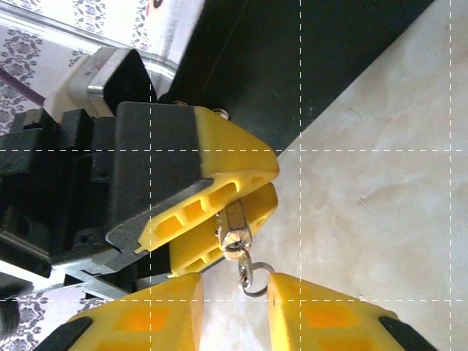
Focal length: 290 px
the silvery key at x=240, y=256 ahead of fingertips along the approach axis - 26 millimeters.
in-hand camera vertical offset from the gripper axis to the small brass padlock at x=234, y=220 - Up: 9 millimeters.
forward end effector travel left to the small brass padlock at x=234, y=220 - 25 millimeters.
